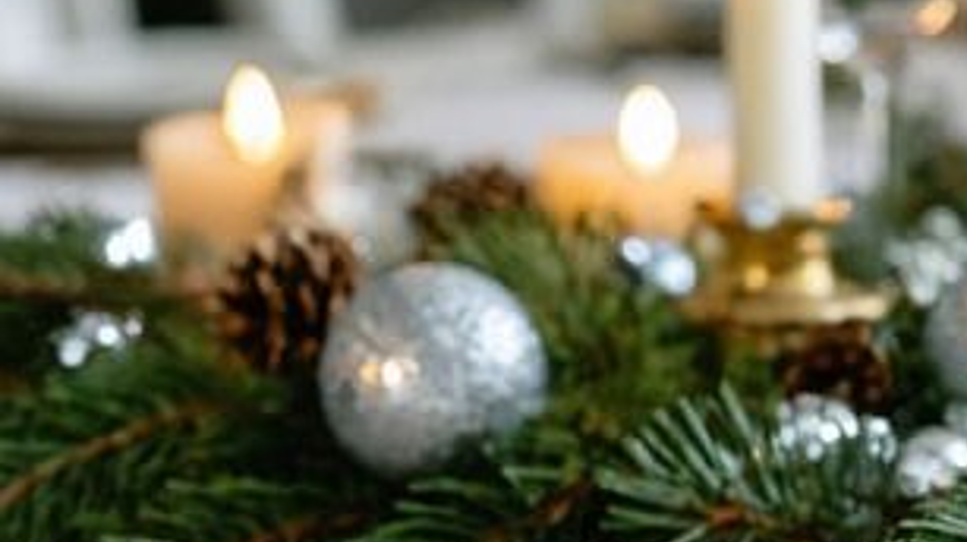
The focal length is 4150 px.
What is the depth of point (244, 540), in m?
0.96
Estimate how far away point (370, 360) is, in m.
0.97
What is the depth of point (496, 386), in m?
0.98
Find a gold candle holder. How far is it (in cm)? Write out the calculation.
Pixel: (779, 278)
Edges: (703, 266), (892, 294)
Span in pixels = sqrt((892 - 703)**2 + (294 - 266)**2) = 191 px
True span ~ 4.8 cm
Depth = focal length * true span / span in pixels = 4150 * 4.8 / 191 = 104.3 cm
